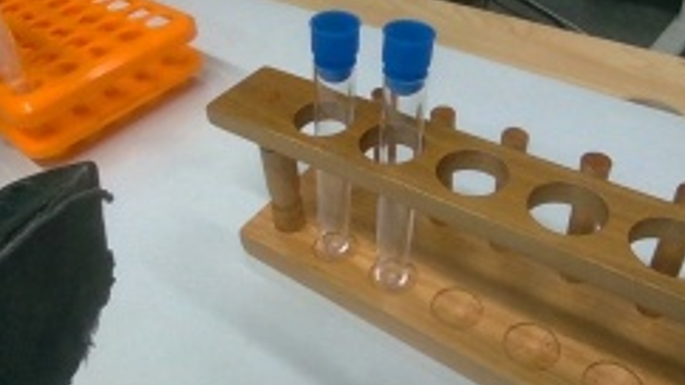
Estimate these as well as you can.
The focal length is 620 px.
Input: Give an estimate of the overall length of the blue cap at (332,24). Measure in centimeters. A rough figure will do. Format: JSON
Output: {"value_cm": 2}
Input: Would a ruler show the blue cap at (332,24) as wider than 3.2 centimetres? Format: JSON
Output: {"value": false}
